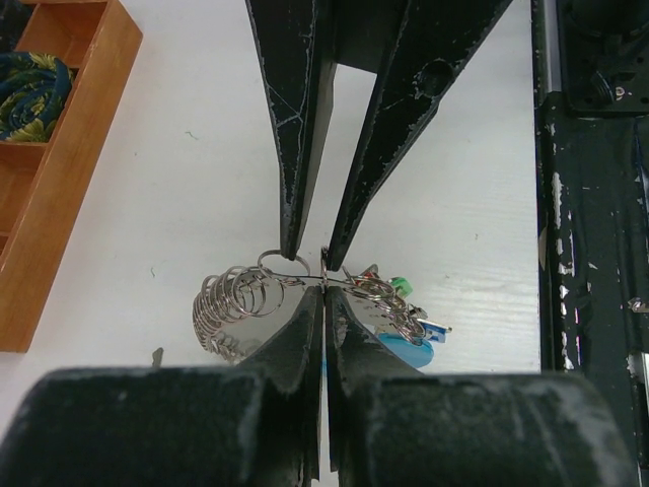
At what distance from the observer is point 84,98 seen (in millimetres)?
363

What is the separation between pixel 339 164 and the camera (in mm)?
341

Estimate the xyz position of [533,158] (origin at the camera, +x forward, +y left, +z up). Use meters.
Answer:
(0.317, -0.164, 0.068)

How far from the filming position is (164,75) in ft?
1.345

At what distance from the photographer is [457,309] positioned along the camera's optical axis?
0.941ft

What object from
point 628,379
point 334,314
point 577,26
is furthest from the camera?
point 577,26

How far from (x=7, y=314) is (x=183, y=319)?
136 mm

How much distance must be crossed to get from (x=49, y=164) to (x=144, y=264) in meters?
0.116

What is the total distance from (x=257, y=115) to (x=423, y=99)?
0.301 metres

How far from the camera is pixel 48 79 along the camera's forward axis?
1.200ft

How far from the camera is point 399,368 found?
0.075 meters

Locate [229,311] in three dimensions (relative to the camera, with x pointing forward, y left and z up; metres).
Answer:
(0.201, 0.051, -0.035)

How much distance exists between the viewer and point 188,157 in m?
0.369

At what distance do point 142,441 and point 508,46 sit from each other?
1.376ft

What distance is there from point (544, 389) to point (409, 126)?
0.084 metres

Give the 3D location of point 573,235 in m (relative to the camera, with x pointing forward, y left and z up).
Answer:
(0.289, -0.179, 0.005)

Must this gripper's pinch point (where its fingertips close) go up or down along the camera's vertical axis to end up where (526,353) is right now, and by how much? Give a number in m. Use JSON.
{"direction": "down", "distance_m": 0.057}

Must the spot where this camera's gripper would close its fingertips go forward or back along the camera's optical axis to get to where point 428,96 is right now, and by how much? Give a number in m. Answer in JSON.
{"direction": "back", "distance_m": 0.051}

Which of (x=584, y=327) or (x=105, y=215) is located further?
(x=105, y=215)

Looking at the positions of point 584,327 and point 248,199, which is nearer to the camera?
point 584,327

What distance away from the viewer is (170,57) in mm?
417

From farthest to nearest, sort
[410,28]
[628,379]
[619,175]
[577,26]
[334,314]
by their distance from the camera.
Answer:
[577,26]
[619,175]
[628,379]
[334,314]
[410,28]

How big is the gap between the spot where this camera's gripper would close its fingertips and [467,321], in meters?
0.172

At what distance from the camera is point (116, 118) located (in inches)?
15.77

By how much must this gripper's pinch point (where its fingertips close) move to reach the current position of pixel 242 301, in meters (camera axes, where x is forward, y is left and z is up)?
(0.045, 0.041, -0.010)

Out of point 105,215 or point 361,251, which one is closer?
point 361,251

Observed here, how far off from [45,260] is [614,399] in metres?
0.445
